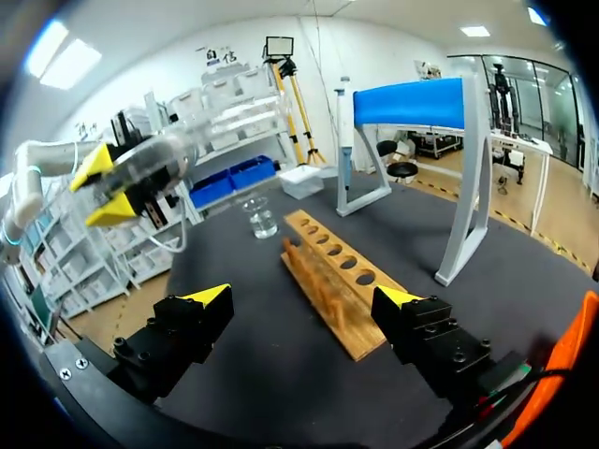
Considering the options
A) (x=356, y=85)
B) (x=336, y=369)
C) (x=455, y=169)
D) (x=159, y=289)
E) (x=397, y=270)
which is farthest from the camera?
(x=356, y=85)

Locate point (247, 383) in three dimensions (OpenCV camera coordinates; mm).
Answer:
(-70, 207, 176)

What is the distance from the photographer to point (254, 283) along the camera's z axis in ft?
1.125

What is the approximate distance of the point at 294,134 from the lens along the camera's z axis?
1.719m

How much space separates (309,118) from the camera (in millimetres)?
2316

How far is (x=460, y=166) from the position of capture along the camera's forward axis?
214.6cm

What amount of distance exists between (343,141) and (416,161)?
2.978m

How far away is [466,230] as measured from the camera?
0.182m

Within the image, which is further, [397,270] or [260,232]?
[260,232]

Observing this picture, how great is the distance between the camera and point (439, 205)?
0.379m

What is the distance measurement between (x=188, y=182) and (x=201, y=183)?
17.9 cm

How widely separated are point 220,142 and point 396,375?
1.818 m

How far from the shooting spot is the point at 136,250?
1.759 m

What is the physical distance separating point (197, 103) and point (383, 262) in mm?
1866

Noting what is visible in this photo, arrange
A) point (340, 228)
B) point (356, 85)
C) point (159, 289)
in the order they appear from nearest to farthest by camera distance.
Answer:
point (340, 228), point (159, 289), point (356, 85)

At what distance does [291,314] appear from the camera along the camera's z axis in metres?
0.264

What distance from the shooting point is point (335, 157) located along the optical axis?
2650 mm

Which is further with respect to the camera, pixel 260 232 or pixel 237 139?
pixel 237 139

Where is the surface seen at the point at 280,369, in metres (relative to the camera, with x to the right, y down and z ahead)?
(-0.028, 0.186, 0.191)

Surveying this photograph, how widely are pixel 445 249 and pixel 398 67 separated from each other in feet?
12.695

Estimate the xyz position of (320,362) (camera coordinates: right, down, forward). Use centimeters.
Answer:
(2.0, 17.2, 18.9)

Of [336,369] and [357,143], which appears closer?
[336,369]

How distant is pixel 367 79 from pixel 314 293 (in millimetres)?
3275
